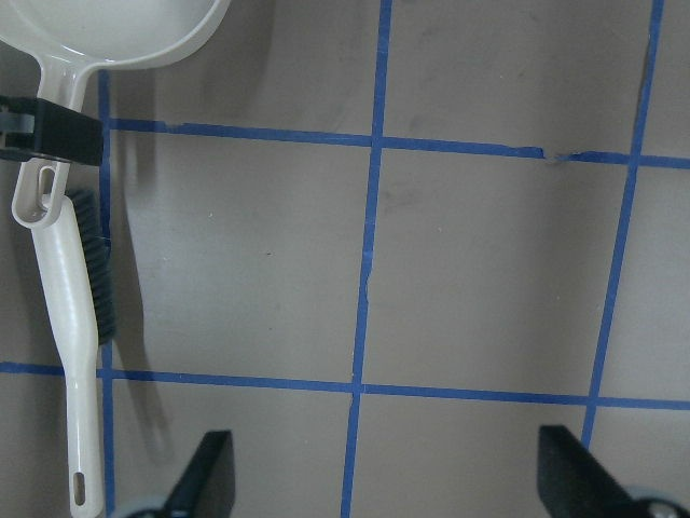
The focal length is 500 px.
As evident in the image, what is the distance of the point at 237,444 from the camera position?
50.1 centimetres

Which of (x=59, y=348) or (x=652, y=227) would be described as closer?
(x=59, y=348)

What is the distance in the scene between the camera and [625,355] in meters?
0.49

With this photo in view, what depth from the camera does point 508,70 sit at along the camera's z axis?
440 mm

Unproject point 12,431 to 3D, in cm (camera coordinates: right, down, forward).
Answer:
(-34.0, 17.6, 49.7)

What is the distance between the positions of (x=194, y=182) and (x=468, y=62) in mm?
267

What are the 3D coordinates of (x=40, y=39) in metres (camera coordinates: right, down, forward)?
(-0.249, -0.173, 0.395)

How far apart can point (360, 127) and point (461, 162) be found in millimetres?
97

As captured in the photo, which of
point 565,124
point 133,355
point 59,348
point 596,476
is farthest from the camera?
point 133,355

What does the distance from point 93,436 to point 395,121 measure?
38.0 cm

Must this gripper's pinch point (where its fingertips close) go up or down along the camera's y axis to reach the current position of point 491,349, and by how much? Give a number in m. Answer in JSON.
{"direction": "down", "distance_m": 0.031}

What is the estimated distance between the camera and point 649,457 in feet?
1.67

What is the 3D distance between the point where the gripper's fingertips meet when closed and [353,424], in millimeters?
357

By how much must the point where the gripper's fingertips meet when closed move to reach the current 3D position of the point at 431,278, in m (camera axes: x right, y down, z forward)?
(0.065, -0.038, 0.314)

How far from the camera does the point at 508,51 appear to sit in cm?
43.7

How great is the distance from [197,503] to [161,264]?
388 mm

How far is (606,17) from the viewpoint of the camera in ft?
1.42

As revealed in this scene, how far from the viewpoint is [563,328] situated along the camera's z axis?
19.05 inches

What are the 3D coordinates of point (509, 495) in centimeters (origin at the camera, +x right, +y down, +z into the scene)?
(16.4, 24.9, 51.6)

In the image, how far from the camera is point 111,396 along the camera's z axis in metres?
0.49

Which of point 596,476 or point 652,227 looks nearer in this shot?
point 596,476

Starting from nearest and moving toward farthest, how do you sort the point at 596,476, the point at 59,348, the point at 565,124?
the point at 596,476 < the point at 59,348 < the point at 565,124

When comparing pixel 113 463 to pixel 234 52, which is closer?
pixel 234 52

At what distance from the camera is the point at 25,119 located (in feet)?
0.91

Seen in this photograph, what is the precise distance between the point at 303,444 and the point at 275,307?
0.14m

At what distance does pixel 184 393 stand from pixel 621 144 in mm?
475

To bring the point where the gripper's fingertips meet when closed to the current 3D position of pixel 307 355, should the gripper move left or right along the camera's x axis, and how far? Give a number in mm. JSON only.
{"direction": "left", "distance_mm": 53}
